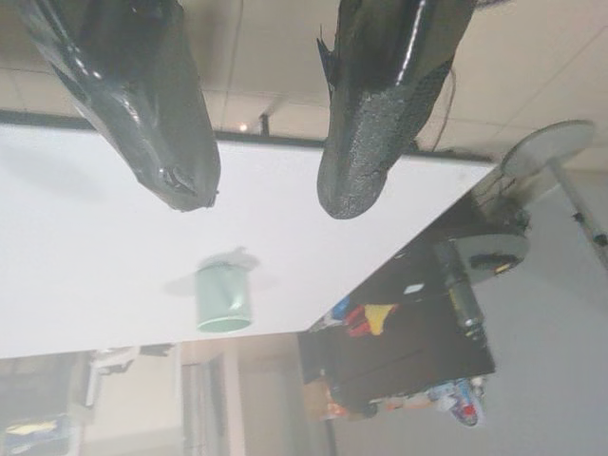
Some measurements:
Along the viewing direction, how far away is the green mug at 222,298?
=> 0.505 m from the camera.
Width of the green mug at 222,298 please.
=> Something like 0.071 m.
